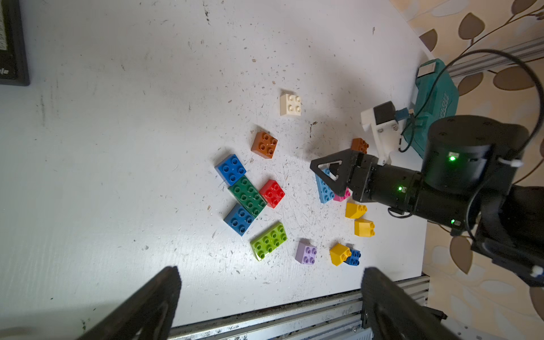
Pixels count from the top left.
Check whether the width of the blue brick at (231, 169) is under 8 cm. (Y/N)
Y
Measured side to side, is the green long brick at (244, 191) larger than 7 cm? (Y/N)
N
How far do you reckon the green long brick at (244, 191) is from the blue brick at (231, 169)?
4.1 cm
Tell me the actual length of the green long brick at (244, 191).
5.9 cm
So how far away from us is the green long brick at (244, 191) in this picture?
28.9 cm
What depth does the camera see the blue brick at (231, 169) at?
27.0 cm
